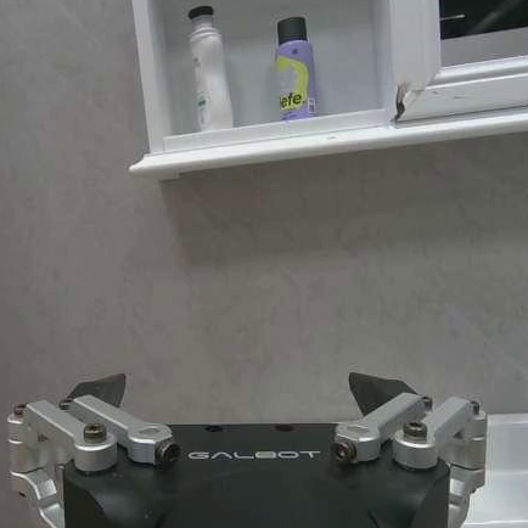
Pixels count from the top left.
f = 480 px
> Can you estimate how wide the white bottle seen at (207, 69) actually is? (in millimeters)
38 millimeters
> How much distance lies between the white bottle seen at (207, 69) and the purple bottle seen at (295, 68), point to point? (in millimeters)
102 millimeters
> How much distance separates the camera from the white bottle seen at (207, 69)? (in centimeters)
56 centimeters
